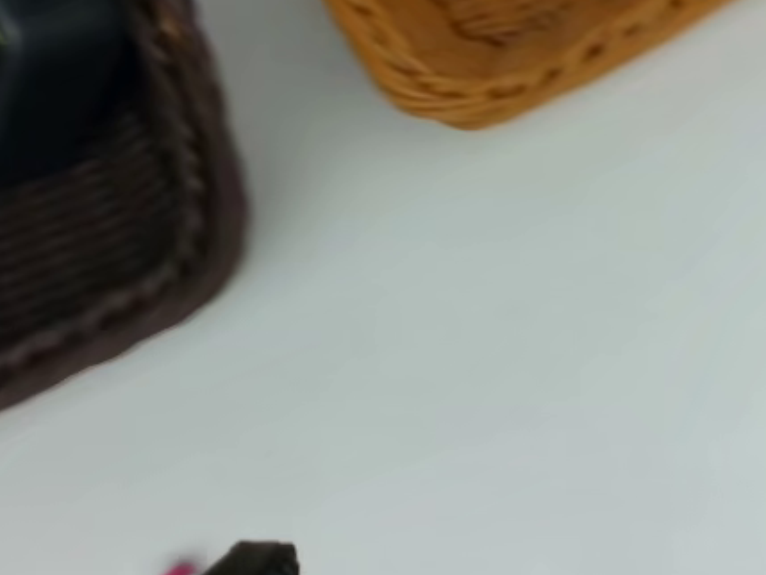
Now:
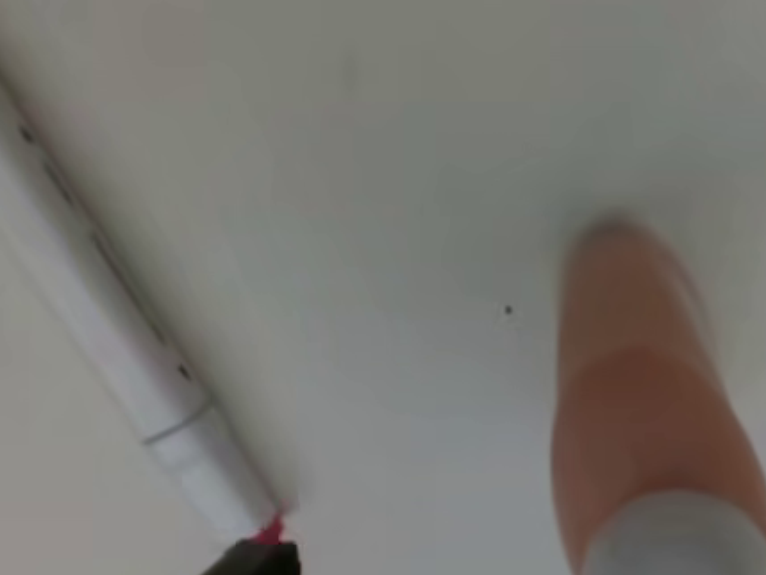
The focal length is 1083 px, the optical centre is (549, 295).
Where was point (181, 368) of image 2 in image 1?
out of view
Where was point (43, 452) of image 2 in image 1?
out of view
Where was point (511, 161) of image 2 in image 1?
out of view
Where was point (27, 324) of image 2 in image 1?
out of view
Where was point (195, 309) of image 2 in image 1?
out of view
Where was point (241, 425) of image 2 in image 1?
out of view
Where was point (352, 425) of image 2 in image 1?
out of view
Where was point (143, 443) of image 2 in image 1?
out of view
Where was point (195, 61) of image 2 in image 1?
out of view
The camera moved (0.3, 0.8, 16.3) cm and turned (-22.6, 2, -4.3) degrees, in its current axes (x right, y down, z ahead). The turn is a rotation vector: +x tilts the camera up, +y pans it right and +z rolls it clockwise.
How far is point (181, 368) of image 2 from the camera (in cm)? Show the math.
In image 1: out of view, so can't triangulate
Estimated depth ≈ 23.9 cm
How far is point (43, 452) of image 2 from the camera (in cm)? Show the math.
In image 1: out of view, so can't triangulate
Estimated depth ≈ 24.3 cm
